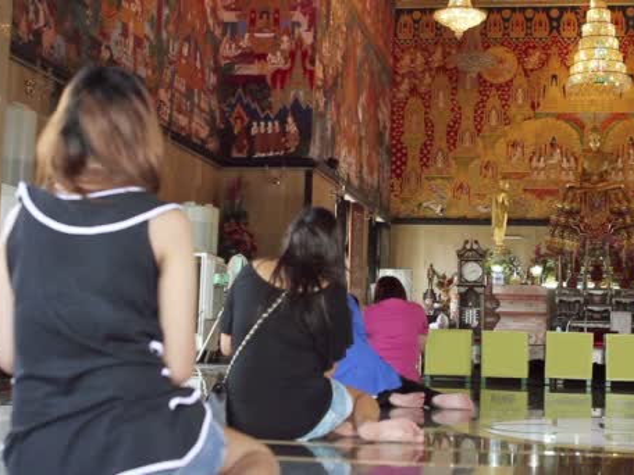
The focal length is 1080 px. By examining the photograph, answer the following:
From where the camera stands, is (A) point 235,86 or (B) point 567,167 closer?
(A) point 235,86

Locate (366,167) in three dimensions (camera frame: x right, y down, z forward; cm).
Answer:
(93, -133, 2034)

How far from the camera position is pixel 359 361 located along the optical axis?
6682mm

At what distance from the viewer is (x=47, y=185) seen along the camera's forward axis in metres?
1.89

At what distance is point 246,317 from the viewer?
4.03 m

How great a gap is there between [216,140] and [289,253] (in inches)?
475

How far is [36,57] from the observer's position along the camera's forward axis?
10.2m

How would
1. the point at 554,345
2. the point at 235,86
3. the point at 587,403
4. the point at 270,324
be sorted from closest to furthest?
1. the point at 270,324
2. the point at 587,403
3. the point at 554,345
4. the point at 235,86

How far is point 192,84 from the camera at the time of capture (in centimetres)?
1454

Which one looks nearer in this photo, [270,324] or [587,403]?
[270,324]

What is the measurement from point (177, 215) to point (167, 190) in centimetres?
1205

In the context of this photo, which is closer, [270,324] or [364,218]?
[270,324]

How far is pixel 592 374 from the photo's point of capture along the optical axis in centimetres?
1330

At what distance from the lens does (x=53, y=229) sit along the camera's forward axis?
182 centimetres

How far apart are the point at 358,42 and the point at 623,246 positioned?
5888mm

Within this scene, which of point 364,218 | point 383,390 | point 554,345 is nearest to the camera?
point 383,390

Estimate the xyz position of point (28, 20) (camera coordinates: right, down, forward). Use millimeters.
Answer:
(-2660, -2008, 10060)

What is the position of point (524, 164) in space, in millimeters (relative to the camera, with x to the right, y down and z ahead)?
(4410, -1549, 22742)

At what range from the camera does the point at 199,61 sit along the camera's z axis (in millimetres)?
14899

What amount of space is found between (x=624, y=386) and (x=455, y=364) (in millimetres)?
1990

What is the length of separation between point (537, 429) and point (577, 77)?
497 inches

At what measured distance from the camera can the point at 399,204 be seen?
23153mm

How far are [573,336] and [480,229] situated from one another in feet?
35.1
